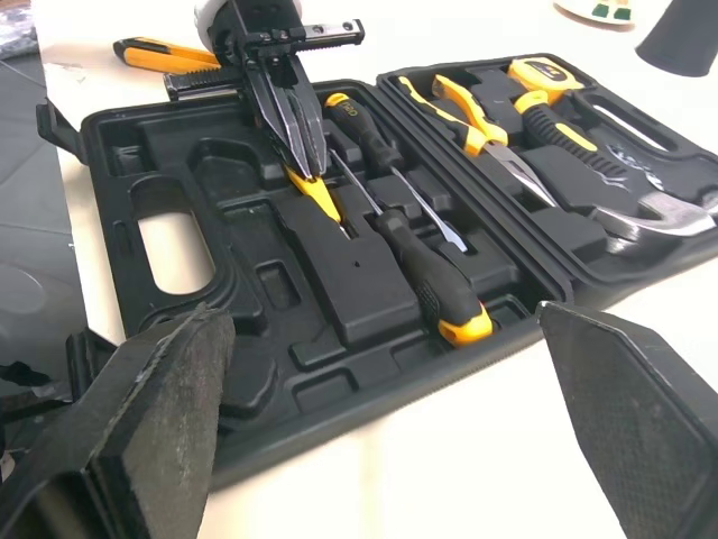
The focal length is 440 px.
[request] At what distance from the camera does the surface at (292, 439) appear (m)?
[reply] 0.149 metres
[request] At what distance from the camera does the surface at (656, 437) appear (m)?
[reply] 0.063 metres
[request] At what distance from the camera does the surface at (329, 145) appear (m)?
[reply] 0.284 metres
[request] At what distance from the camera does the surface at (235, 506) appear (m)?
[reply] 0.156 metres
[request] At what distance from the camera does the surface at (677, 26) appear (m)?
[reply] 0.462 metres
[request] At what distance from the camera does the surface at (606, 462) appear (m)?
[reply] 0.076 metres
